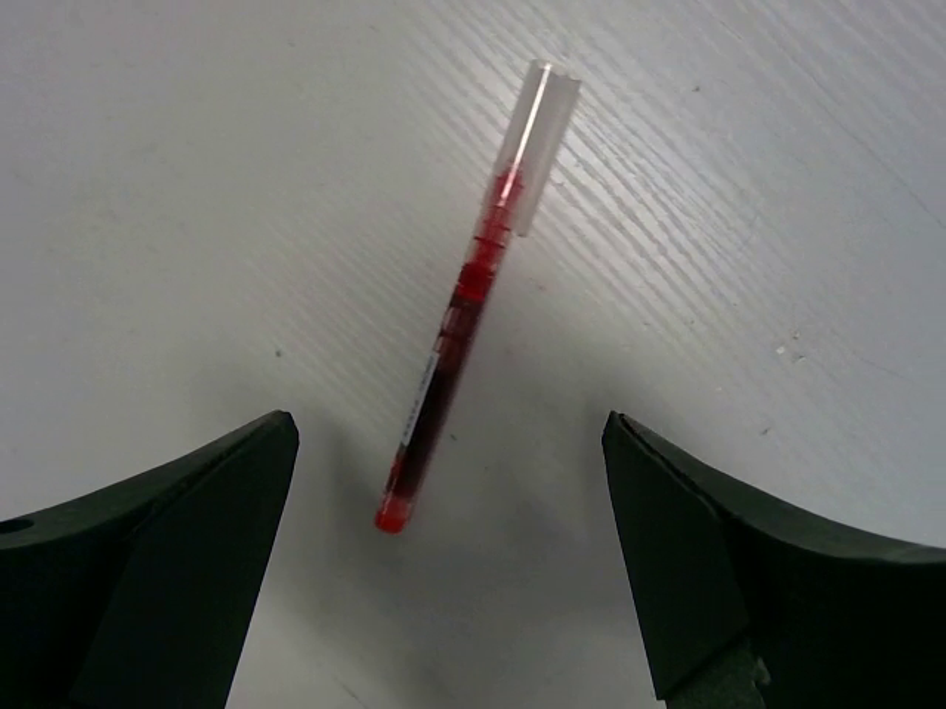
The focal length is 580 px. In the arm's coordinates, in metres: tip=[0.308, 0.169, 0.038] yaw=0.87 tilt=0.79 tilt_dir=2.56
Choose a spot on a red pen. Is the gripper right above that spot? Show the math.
Red pen: pixel (550, 92)
Going straight down, the gripper lands at: (463, 409)
Offset right in the image ≈ 0.024 m
Offset up in the image ≈ 0.091 m
Image right, in the arm's axes = (cos(yaw), sin(yaw)) = (cos(0.87), sin(0.87)) = (0.645, 0.764)
Image up, in the arm's axes = (-sin(yaw), cos(yaw)) = (-0.764, 0.645)
Move = offset right * image right + offset up * image up = 0.024 * (0.645, 0.764) + 0.091 * (-0.764, 0.645) = (-0.054, 0.077) m
Goal = tip + move = (0.308, 0.169) + (-0.054, 0.077) = (0.254, 0.246) m
Length of the move = sqrt((-0.054)^2 + 0.077^2) = 0.094 m
Lined up (within 0.02 m)? 0.094 >= 0.02, so no
